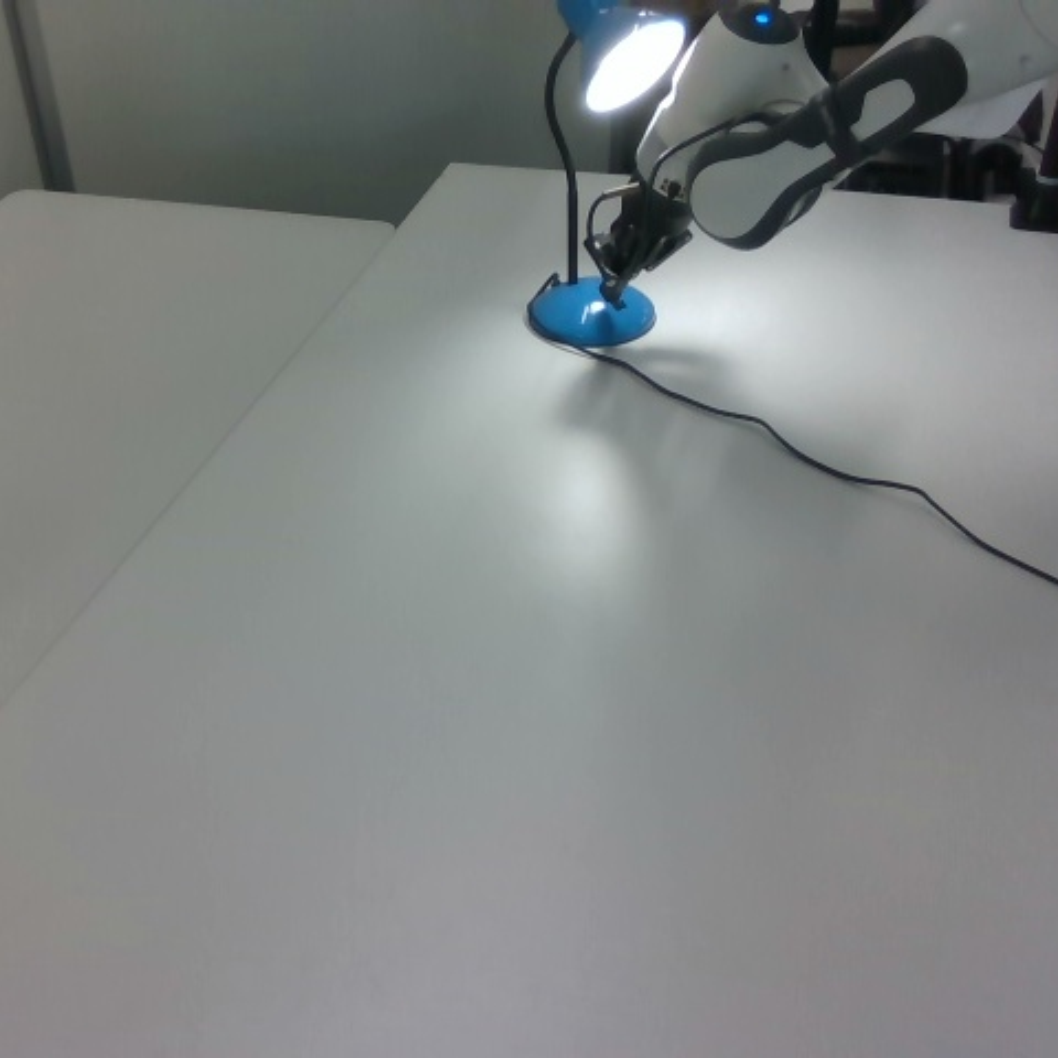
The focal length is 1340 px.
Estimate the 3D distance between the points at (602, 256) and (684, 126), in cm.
17.1
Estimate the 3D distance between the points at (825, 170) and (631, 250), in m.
0.32
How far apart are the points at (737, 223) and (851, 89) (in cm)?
14.5
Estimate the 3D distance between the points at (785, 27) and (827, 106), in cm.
14.7
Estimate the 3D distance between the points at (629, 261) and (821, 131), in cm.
33.9
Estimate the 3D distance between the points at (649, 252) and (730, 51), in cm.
26.8
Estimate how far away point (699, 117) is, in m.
1.21
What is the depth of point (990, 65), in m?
0.99
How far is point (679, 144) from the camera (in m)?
1.24
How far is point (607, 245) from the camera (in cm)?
136.8
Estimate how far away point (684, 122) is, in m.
1.23
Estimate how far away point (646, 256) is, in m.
1.40
